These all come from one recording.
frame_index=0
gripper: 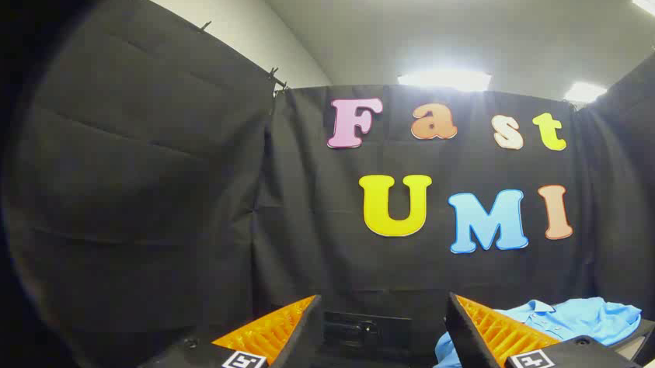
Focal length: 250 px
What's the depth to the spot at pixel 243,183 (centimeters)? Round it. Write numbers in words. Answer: one hundred eight centimetres
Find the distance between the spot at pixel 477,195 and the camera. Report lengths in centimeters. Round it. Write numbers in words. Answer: ninety-nine centimetres
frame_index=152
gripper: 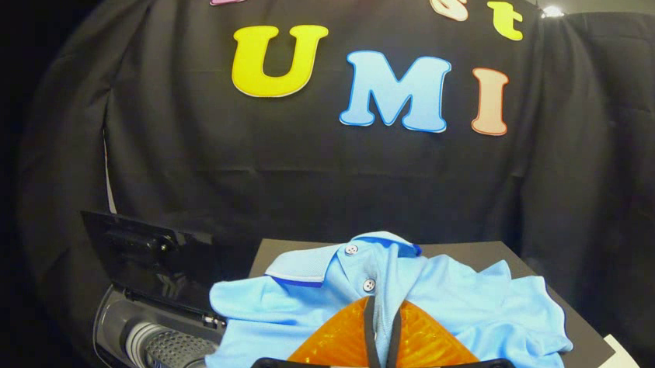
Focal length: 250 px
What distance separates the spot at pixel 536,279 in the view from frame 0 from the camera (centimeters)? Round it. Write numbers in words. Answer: seventy-five centimetres
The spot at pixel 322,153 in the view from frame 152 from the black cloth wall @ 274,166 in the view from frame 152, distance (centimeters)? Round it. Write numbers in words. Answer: sixteen centimetres
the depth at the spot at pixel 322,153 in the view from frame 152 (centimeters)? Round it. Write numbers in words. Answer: eighty-three centimetres
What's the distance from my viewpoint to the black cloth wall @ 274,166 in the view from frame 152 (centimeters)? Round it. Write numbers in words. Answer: eighty-three centimetres
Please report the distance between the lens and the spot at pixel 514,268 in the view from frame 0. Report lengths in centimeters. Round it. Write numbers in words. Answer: eighty-one centimetres
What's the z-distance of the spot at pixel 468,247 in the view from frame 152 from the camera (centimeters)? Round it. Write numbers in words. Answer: thirty-four centimetres
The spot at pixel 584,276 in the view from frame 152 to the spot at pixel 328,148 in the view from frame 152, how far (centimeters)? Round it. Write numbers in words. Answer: one hundred three centimetres
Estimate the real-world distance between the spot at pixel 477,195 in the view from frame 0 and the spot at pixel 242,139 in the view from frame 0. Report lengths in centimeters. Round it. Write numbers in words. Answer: one hundred twelve centimetres
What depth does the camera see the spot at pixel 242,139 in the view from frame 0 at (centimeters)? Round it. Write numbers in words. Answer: one hundred fifteen centimetres
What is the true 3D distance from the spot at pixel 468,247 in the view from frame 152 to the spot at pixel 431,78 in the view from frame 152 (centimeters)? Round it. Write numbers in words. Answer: sixty-nine centimetres
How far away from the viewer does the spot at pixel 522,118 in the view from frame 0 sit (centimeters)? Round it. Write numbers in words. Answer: one hundred seven centimetres
